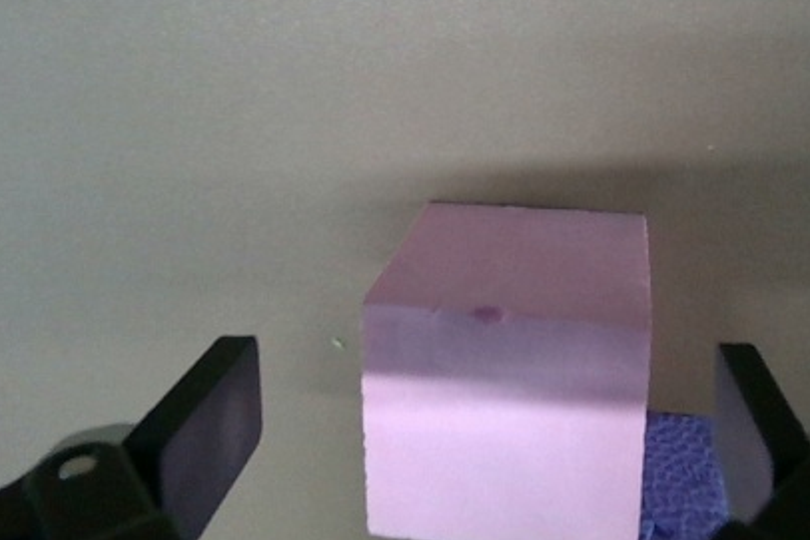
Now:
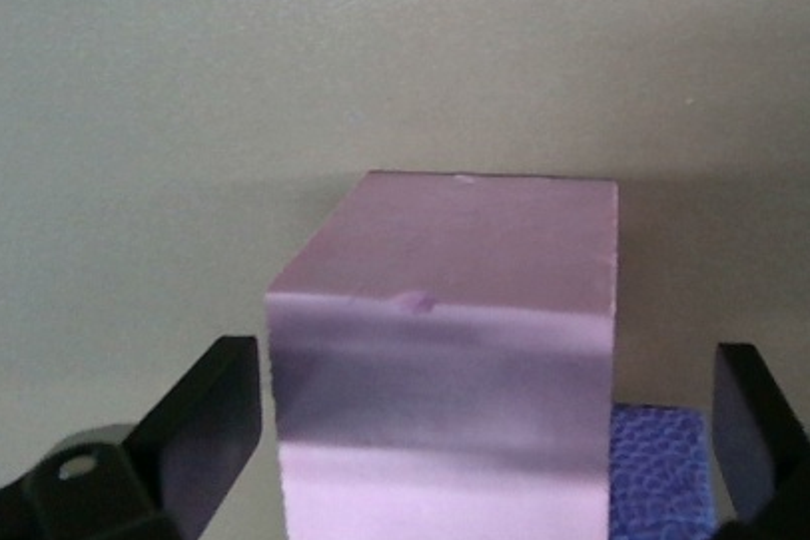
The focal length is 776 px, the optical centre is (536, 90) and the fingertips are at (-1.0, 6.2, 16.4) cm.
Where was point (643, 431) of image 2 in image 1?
[664, 434]
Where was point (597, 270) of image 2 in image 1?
[636, 291]
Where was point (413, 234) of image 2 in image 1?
[479, 256]
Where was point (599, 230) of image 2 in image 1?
[634, 257]
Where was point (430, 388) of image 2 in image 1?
[497, 388]
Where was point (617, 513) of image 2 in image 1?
[644, 501]
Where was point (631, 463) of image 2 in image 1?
[654, 460]
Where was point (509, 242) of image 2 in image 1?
[560, 266]
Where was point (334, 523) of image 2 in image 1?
[408, 501]
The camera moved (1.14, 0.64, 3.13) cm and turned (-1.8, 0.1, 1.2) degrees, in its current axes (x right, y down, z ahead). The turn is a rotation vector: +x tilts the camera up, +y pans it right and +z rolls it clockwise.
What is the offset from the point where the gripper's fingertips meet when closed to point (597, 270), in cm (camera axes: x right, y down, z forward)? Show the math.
Same point in image 1: (636, 291)
Lens distortion: small
With the camera's turn undone = (636, 291) rotated by (1.8, -0.1, -1.2) degrees = (638, 263)
Disparity in x = 638 − 597 = 41 px
Pixels from centre = 638 − 536 = 102 px
Depth = (focal length × move right − pixels from centre × move ahead) / disparity = (776 × 1.14 − 102 × 3.13) / 41 = (884.64 − 319.26) / 41 = 565.38 / 41 = 13.8 cm
Right of the camera = (x − centre x) × depth / focal length = (597 − 536) × 13.8 / 776 = 1.1 cm
Down from the camera = (y − centre y) × depth / focal length = (270 − 90) × 13.8 / 776 = 3.2 cm
From the fingertips = (right, down, depth) − fingertips = (1.1, 3.2, 13.8) − (-1.0, 6.2, 16.4) = (2.1, -3.0, -2.6) cm
Would closing now pinch that exact spot? no
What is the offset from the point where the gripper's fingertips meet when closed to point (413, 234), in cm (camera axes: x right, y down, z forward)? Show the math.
Same point in image 1: (479, 256)
Lens distortion: small
With the camera's turn undone = (479, 256) rotated by (1.8, -0.1, -1.2) degrees = (481, 232)
Disparity in x = 481 − 413 = 68 px
Pixels from centre = 481 − 536 = -55 px
Depth = (focal length × move right − pixels from centre × move ahead) / disparity = (776 × 1.14 − (-55) × 3.13) / 68 = (884.64 − (-172.15)) / 68 = 1056.79 / 68 = 15.5 cm
Right of the camera = (x − centre x) × depth / focal length = (413 − 536) × 15.5 / 776 = -2.5 cm
Down from the camera = (y − centre y) × depth / focal length = (234 − 90) × 15.5 / 776 = 2.9 cm
From the fingertips = (right, down, depth) − fingertips = (-2.5, 2.9, 15.5) − (-1.0, 6.2, 16.4) = (-1.5, -3.3, -0.9) cm
Would closing now pinch that exact spot? no
